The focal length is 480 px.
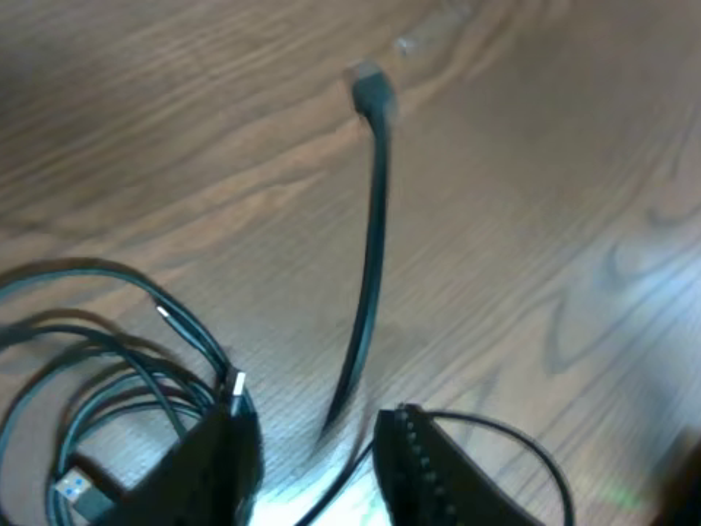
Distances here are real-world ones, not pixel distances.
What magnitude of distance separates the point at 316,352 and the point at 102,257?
13.3 cm

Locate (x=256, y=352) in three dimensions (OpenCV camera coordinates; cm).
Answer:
(-5.5, 5.2, 27.4)

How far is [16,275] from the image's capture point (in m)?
0.226

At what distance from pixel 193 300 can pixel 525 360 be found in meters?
0.241

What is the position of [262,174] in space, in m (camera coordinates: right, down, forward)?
(-0.054, -0.054, 0.286)

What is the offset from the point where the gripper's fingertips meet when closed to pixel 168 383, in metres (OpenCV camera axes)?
(-0.091, 0.032, 0.156)

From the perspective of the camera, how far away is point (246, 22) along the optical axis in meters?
0.292

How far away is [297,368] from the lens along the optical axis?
0.929 ft

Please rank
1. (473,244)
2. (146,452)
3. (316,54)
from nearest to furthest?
(146,452), (316,54), (473,244)

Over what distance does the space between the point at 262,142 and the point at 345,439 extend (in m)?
0.189

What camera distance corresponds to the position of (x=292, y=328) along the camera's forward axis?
28.5 cm

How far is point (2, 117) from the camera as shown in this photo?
230mm

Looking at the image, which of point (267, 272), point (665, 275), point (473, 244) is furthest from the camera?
point (665, 275)

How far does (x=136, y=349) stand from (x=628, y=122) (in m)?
0.439

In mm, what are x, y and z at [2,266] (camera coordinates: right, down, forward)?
(-174, 2, 224)

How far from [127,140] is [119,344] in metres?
0.112

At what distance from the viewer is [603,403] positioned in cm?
38.5

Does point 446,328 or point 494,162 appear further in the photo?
point 494,162

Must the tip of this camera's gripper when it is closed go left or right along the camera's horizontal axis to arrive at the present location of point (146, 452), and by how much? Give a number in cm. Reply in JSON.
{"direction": "left", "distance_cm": 10.0}

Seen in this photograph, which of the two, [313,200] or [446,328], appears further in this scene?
[446,328]

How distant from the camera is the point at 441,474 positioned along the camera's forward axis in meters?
0.068

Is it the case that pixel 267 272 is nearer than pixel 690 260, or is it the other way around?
pixel 267 272

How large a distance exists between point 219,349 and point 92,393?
6.8 centimetres

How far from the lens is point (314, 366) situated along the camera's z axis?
288 mm

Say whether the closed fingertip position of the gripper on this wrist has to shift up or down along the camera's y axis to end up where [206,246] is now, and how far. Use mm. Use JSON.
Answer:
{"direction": "up", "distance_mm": 44}

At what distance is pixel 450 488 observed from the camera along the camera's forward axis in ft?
0.209

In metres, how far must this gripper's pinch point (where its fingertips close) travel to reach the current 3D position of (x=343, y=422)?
0.208
